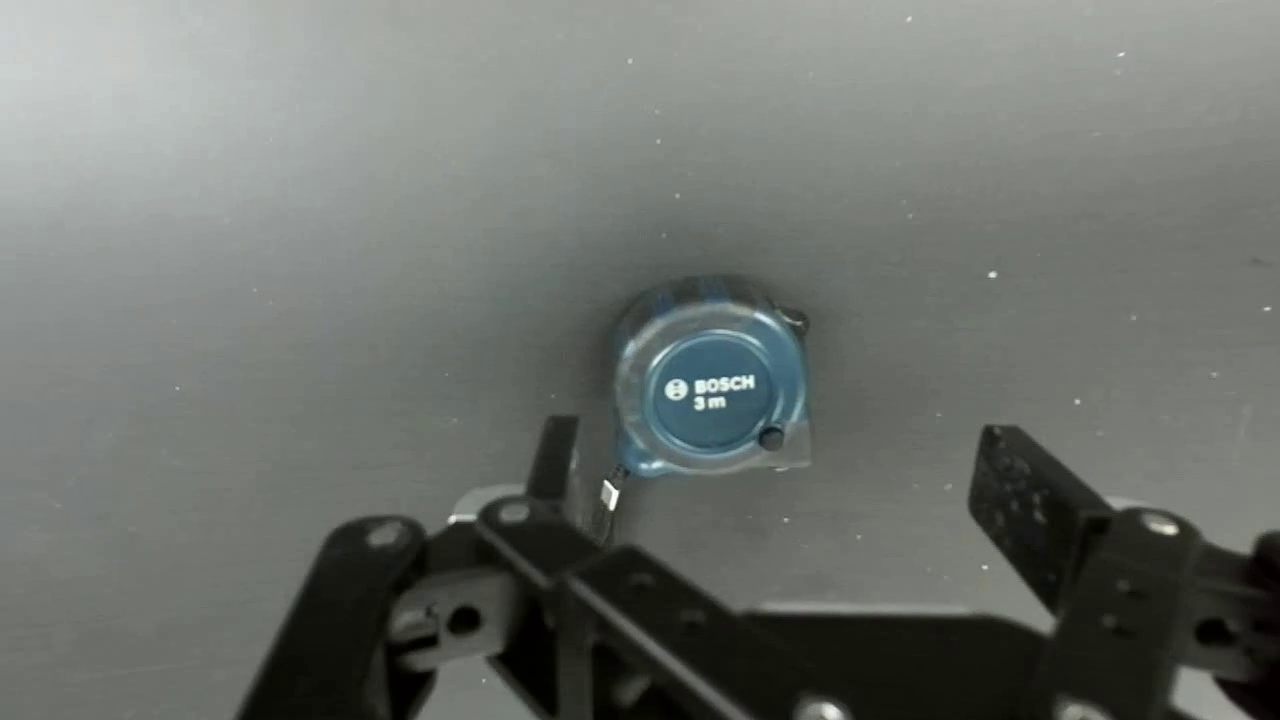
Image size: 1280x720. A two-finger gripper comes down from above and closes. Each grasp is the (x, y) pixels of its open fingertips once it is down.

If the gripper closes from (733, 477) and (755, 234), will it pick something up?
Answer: Yes

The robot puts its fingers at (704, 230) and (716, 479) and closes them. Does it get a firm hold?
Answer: Yes

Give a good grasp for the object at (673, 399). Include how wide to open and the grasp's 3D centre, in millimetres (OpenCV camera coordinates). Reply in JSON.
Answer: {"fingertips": [[578, 372], [823, 357]], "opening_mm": 81, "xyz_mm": [19, 0, 242]}

